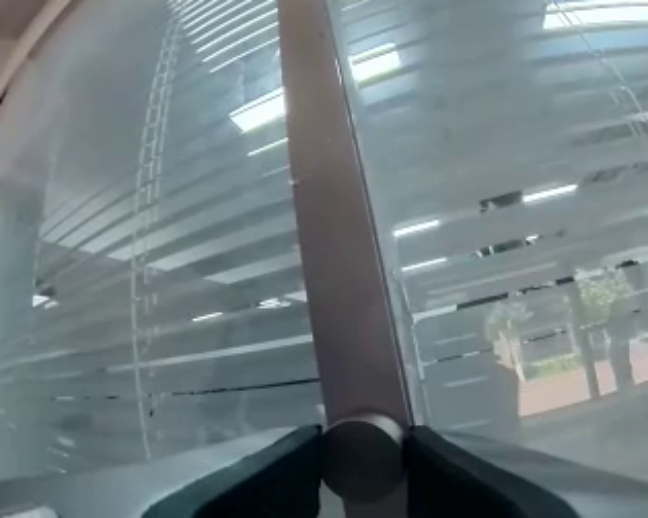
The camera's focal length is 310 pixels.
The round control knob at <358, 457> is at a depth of 4 in.
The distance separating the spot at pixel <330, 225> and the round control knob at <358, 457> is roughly 3 in.
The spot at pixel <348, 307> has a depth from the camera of 4 in.
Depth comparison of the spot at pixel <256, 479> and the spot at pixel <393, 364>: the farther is the spot at pixel <393, 364>.
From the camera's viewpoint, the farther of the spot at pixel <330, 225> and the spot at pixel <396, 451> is the spot at pixel <330, 225>.
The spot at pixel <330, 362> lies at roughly 4 in from the camera.
